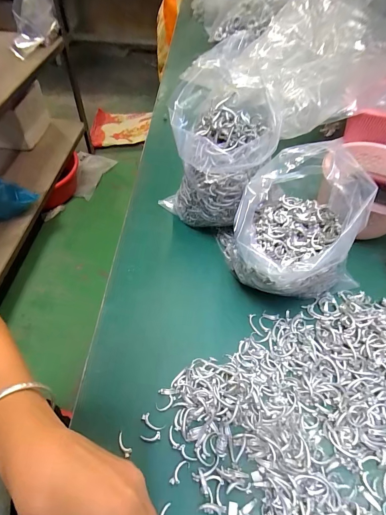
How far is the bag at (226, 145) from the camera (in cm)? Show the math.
Edges: (219, 89), (219, 227)
True size ≈ 18.6 cm
Size in pixels = 227 − 89 = 138 px
Focal length ≈ 280 px
Distance = focal length × true size ÷ size in pixels = 280 × 18.6 ÷ 138 = 37.7 cm
